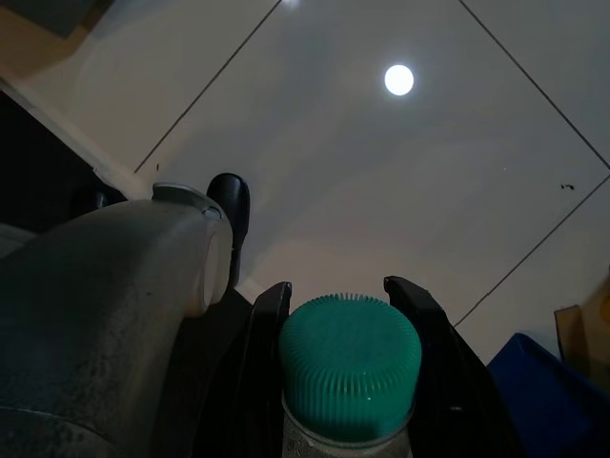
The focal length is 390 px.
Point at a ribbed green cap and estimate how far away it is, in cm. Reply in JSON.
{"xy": [350, 366], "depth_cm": 6.6}
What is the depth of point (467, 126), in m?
0.596
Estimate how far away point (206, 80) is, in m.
0.583
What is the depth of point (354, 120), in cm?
59.1
